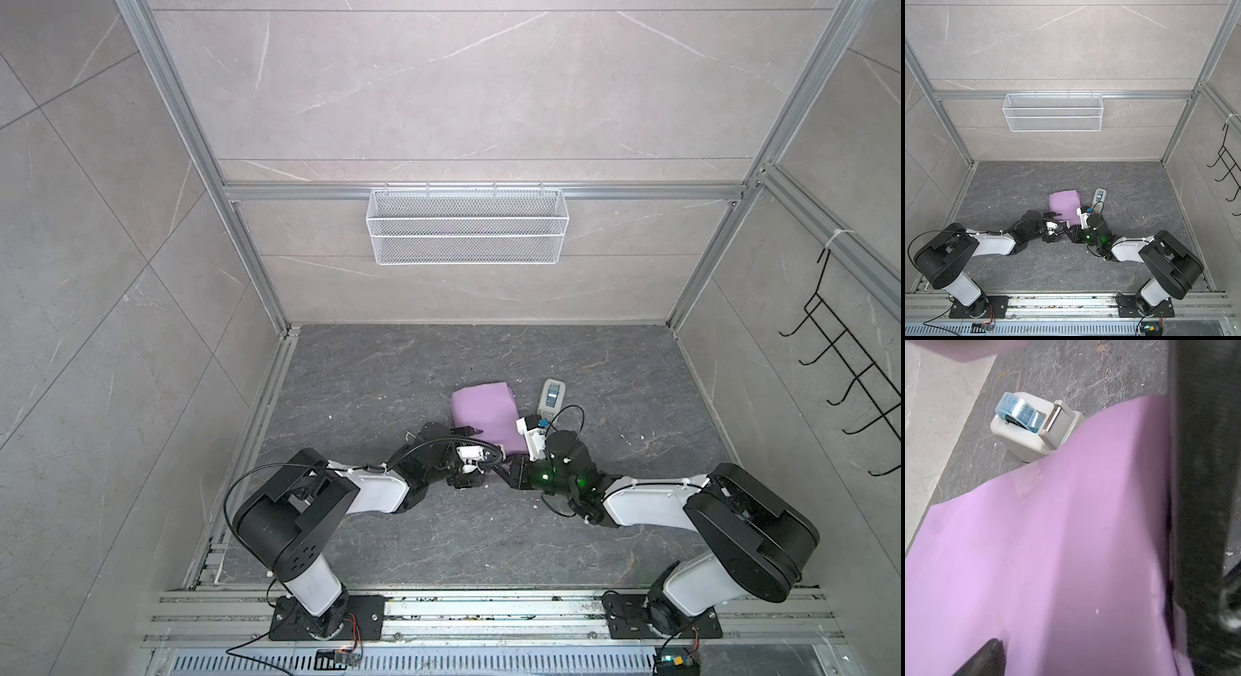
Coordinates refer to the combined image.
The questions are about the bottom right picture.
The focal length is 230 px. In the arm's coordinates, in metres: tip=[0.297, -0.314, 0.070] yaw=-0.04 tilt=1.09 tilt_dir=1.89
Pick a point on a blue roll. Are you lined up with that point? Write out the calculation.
Blue roll: pixel (1018, 410)
Where the gripper would land if lowered straight down: (1097, 657)
Offset right in the image: about -0.090 m
Offset up in the image: about 0.207 m
Image right, in the arm's axes = (cos(yaw), sin(yaw)) = (cos(-0.04), sin(-0.04)) = (0.999, -0.040)
Image up, in the arm's axes = (-sin(yaw), cos(yaw)) = (0.040, 0.999)
Move = offset right * image right + offset up * image up = -0.090 * (0.999, -0.040) + 0.207 * (0.040, 0.999) = (-0.082, 0.210) m
Goal = tip + move = (0.297, -0.314) + (-0.082, 0.210) = (0.215, -0.104) m
Distance to move = sqrt((-0.082)^2 + 0.210^2) = 0.225 m
Lined up (within 0.02 m)? 0.225 >= 0.02, so no
